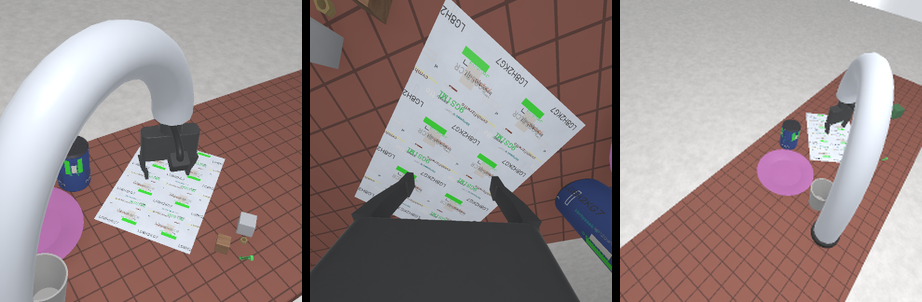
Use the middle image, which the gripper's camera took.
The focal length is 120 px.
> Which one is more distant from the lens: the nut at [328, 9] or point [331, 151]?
I'd go with point [331, 151].
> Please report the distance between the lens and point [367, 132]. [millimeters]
169 millimeters from the camera.
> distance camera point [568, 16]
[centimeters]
12 centimeters, roughly.
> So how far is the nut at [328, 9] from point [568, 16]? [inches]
Just about 9 inches.
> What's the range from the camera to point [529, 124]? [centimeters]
16 centimeters, roughly.
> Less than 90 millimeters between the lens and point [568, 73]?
No.
